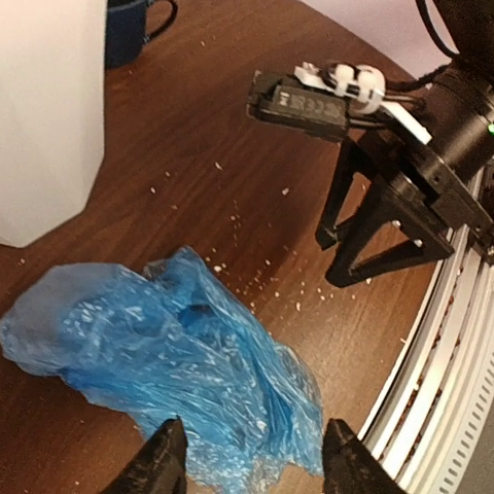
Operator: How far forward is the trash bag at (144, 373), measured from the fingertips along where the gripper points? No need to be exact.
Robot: Looks like 7 centimeters.
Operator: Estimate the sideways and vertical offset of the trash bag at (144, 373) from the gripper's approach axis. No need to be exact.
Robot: Move 6 centimeters left and 4 centimeters down.
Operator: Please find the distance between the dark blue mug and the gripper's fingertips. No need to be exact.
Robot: approx 38 centimeters
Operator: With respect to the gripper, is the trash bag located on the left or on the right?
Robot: Should be left.
